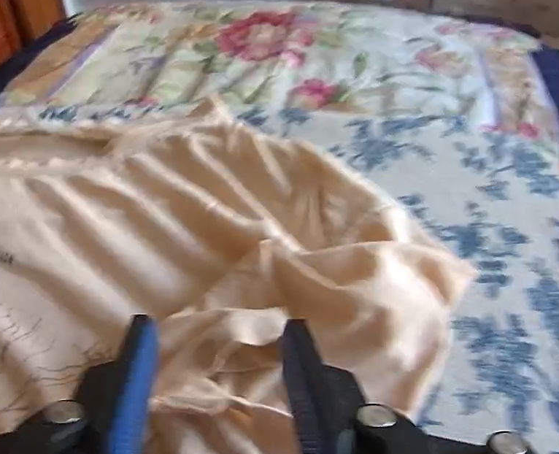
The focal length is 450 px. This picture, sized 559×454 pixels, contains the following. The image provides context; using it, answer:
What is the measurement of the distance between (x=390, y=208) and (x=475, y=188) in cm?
7.1

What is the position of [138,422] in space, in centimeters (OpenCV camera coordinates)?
(-2.8, 4.1, 8.4)

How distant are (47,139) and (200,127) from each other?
0.396 feet

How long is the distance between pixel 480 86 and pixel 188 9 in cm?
85.5

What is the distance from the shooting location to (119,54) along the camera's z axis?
1.000 meters

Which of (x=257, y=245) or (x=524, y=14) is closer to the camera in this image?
(x=257, y=245)

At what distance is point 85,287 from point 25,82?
2.840ft

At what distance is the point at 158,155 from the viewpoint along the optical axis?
0.263 m

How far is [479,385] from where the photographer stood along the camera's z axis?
0.534ft

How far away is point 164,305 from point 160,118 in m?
0.154

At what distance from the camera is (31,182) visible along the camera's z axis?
258 millimetres

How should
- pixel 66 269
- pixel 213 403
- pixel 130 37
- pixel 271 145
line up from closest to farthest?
pixel 213 403 < pixel 66 269 < pixel 271 145 < pixel 130 37

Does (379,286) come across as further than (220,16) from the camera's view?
No

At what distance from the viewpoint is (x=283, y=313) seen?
16.3 cm

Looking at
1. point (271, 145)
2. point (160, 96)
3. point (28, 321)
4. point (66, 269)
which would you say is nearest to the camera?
point (28, 321)

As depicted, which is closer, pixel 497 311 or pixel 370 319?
pixel 370 319

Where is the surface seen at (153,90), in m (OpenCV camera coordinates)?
(-0.255, -0.283, 0.872)

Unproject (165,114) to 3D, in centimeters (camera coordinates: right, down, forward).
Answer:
(-7.9, -7.8, 30.1)

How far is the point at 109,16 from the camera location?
1158 mm

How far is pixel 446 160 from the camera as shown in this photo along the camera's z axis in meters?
0.262

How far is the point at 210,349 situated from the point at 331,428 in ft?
0.281

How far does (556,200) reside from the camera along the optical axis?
23.4 cm

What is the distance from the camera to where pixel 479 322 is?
0.603 ft
